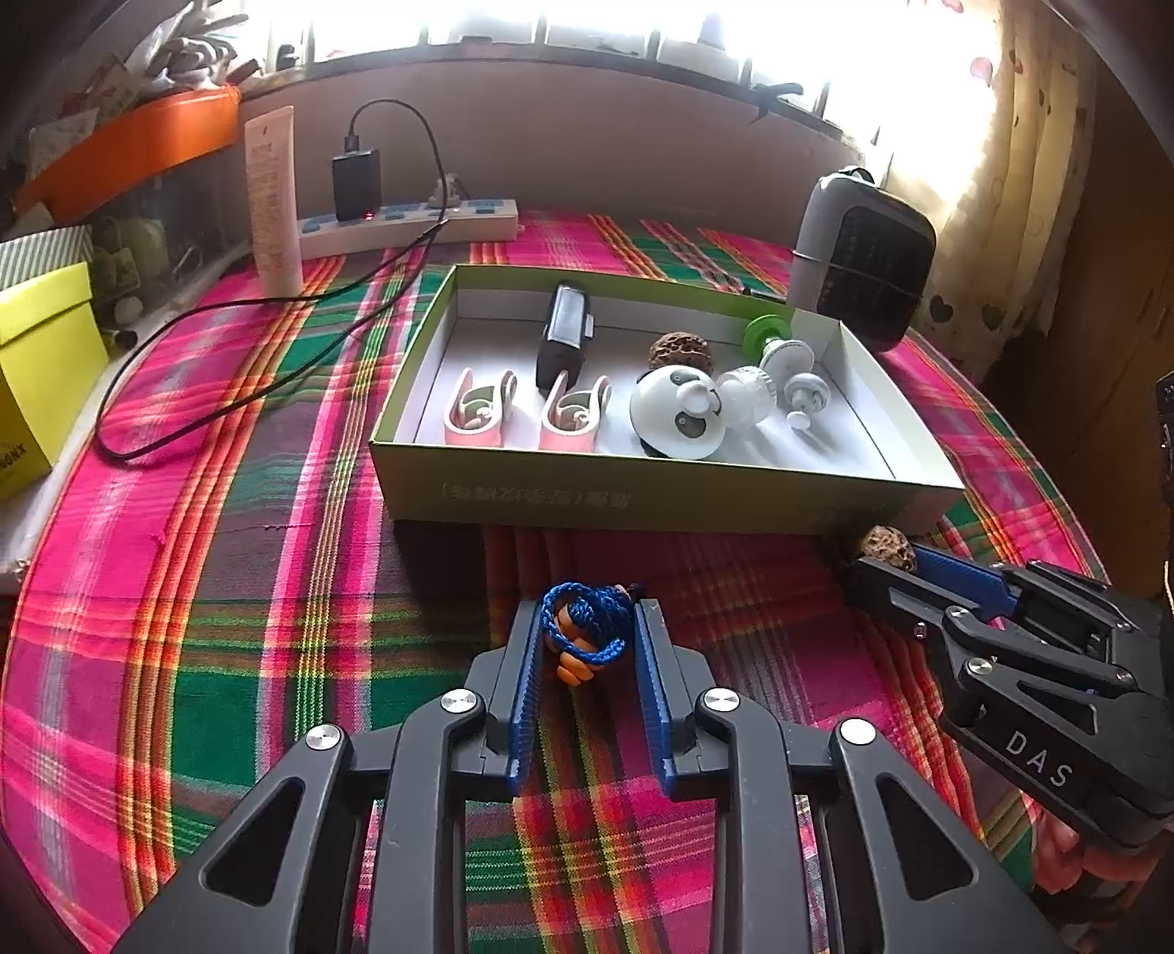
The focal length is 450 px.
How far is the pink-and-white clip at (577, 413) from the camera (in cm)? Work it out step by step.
Actual size ≈ 2.3 cm
Edge pixels: (544, 408), (602, 417)
Apparent size = √((602 − 544)² + (417 − 408)²) = 59 px
Depth = focal length × actual size ÷ apparent size = 450 × 2.3 ÷ 59 = 17.5 cm
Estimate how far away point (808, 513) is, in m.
0.154
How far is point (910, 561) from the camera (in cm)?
12.9
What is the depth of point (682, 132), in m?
0.422
